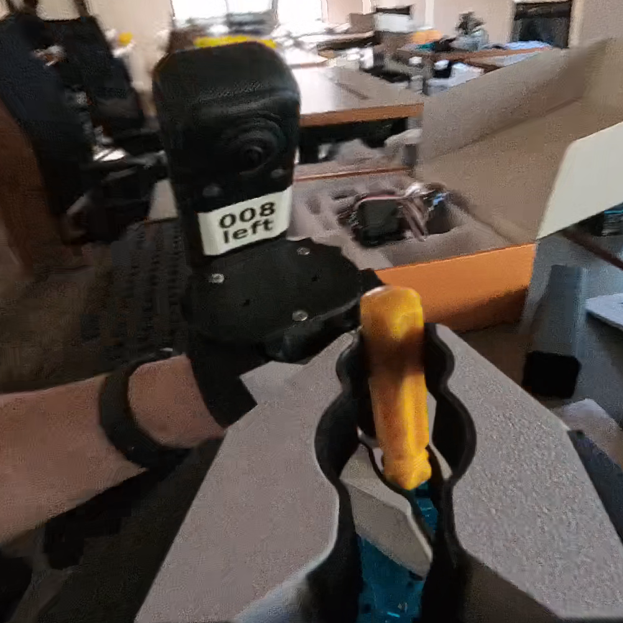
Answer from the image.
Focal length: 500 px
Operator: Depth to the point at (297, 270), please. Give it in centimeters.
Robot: 22.5 centimeters.
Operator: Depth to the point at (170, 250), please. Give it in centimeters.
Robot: 71.3 centimeters.
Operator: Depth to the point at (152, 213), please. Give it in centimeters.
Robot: 94.1 centimeters.
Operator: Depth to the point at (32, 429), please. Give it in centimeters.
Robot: 31.7 centimeters.
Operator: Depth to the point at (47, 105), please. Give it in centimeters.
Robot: 203.0 centimeters.
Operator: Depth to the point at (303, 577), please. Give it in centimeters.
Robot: 6.6 centimeters.
